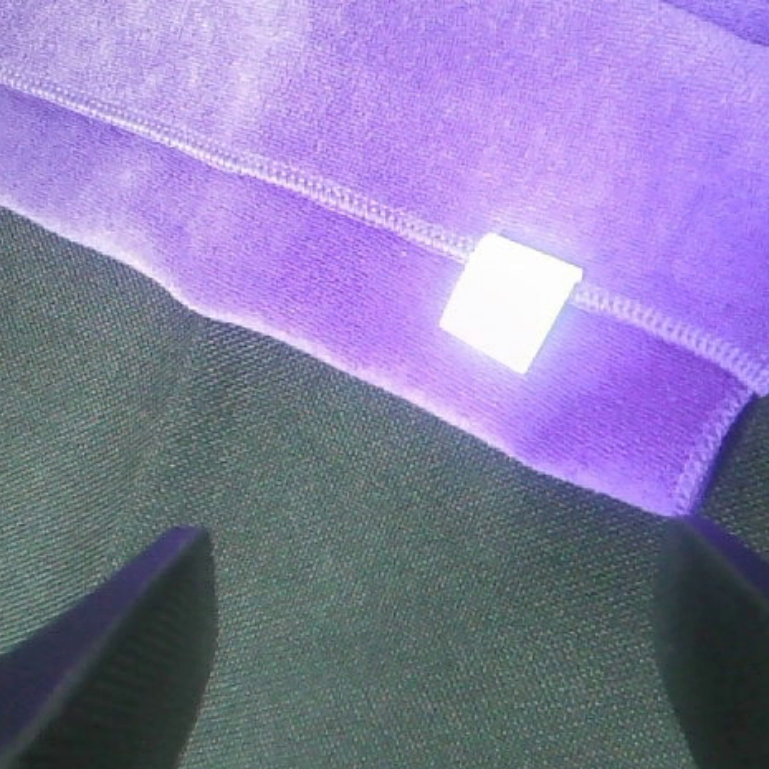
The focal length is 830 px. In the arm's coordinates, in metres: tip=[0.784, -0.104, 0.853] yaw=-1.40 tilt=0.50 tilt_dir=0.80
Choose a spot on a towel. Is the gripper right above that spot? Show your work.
Towel: at (315, 215)
Where the gripper would land: (543, 497)
Offset right in the image ≈ -0.060 m
Offset up in the image ≈ 0.076 m
Image right, in the arm's axes = (cos(yaw), sin(yaw)) = (cos(-1.40), sin(-1.40)) = (0.170, -0.985)
Image up, in the arm's axes = (-sin(yaw), cos(yaw)) = (0.985, 0.170)
Move = offset right × image right + offset up × image up = -0.060 × (0.170, -0.985) + 0.076 × (0.985, 0.170) = (0.065, 0.072) m
Goal = tip + move = (0.784, -0.104) + (0.065, 0.072) = (0.849, -0.032) m
Length of the move = √(0.065² + 0.072²) = 0.097 m
Lined up (within 0.02 m)? 0.097 ≥ 0.02, so no
